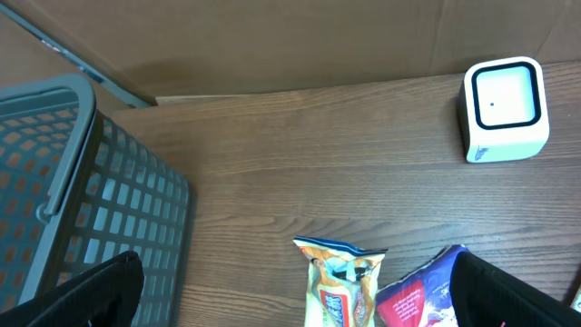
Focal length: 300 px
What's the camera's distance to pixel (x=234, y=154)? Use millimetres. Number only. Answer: 579
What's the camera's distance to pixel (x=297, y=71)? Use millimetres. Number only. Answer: 566
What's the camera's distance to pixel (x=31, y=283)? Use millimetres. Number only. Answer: 257
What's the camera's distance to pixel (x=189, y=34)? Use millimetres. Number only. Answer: 525
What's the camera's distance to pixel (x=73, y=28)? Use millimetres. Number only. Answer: 565
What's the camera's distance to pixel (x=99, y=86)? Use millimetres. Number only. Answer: 727
